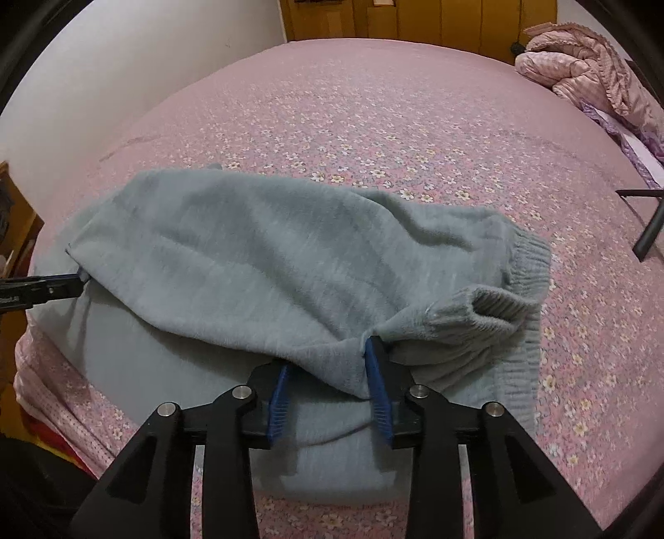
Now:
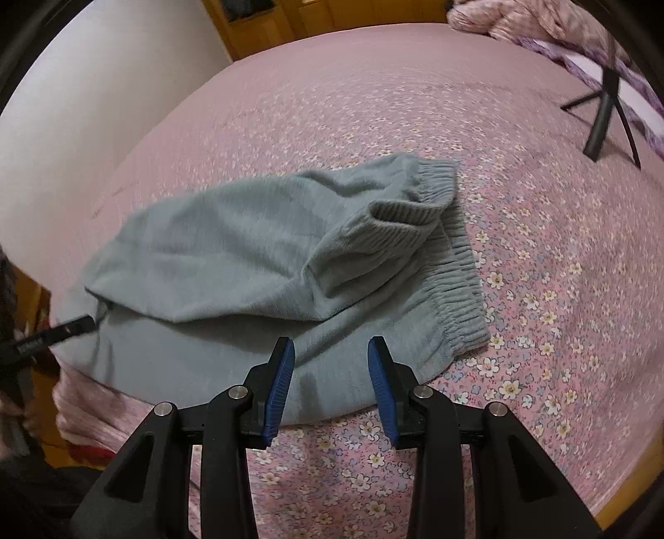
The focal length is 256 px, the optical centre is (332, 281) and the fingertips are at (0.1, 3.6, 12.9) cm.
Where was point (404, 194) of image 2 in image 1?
[500, 273]
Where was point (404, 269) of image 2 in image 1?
[474, 360]
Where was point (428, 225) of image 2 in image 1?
[517, 321]
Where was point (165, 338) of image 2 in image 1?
[146, 344]
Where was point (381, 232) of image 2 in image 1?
[477, 329]
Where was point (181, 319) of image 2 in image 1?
[174, 331]
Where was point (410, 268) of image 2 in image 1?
[480, 360]
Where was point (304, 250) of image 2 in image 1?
[361, 303]
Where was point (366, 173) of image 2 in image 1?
[451, 223]
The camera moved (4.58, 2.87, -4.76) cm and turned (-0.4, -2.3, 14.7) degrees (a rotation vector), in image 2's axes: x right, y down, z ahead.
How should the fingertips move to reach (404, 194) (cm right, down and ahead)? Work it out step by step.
In image 1: (500, 273)
Lens distortion: too large to triangulate
Depth by eye ~ 16.5 cm
Right of the camera ~ 4.9 cm
Down from the camera ~ -6.1 cm
Offset = (right, down, depth) - fingertips = (4.9, -6.1, 16.5) - (0.1, 3.6, 12.9) = (4.8, -9.7, 3.6) cm
Is that point where the fingertips would close? no
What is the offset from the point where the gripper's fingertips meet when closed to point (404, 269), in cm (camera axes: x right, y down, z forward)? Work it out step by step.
In image 1: (474, 360)
Lens distortion: too large to triangulate
Depth by eye ~ 16.5 cm
Right of the camera ~ 4.8 cm
Down from the camera ~ -0.8 cm
Offset = (right, down, depth) - fingertips = (4.8, -0.8, 16.5) - (0.1, 3.6, 12.9) = (4.7, -4.4, 3.6) cm
Is that point where the fingertips would close? no
